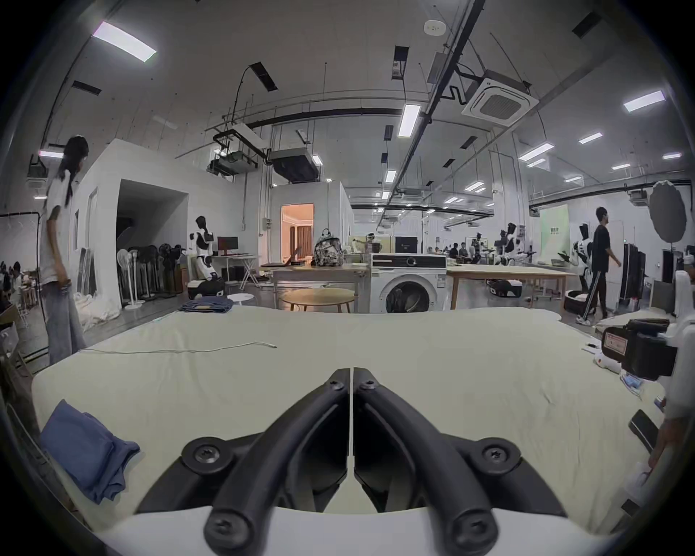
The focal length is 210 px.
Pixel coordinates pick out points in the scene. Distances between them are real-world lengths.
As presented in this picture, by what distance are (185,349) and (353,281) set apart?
4.441ft

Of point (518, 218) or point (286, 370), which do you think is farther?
point (518, 218)

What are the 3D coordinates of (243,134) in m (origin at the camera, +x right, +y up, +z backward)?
(-2.188, 3.027, -3.265)

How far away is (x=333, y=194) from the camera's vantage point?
20.660 ft

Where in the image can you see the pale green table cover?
(413, 356)

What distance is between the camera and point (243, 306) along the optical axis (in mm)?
1037

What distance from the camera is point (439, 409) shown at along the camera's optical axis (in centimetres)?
34.9

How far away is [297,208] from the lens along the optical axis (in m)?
6.660

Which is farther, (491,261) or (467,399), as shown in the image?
(491,261)

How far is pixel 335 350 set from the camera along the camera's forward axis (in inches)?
24.87

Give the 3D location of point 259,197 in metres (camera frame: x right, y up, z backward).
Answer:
(-2.723, 2.517, -5.716)

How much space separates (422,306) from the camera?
158.5 cm

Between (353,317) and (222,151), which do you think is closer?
(353,317)

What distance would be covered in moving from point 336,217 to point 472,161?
19.144 ft

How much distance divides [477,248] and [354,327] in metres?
6.649

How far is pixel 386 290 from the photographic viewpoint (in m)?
1.544

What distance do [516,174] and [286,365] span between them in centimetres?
789.4

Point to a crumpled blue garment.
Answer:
[86, 459]

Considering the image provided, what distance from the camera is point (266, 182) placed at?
592.4 cm
